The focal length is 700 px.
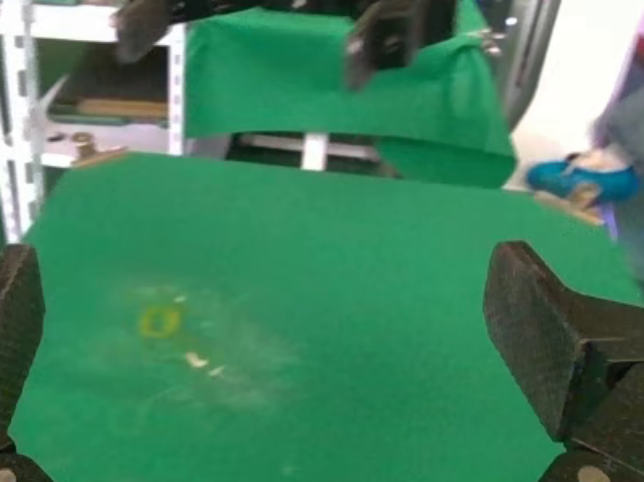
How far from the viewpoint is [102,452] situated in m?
0.478

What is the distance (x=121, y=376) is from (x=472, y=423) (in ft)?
0.885

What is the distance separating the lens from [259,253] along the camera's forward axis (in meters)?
0.691

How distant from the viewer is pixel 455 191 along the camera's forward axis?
2.753ft

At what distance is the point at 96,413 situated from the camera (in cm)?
50.4

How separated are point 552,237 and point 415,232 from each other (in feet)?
0.485

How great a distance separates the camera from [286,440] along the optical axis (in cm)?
51.5

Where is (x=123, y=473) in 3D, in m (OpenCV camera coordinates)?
(-0.136, 0.159, 0.469)

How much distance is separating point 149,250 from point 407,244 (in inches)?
10.33

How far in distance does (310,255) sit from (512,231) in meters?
0.231

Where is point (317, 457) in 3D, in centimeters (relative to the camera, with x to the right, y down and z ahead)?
(-0.6, 15.3, 50.8)

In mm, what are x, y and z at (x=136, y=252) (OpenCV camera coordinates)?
(-181, 11, 666)

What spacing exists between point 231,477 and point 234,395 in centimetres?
7.3

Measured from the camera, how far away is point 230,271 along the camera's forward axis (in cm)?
66.3

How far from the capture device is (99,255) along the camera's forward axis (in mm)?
652

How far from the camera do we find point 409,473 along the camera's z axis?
0.510m

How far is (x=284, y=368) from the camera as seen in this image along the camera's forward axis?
57.2 centimetres

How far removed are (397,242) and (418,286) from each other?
0.229 feet
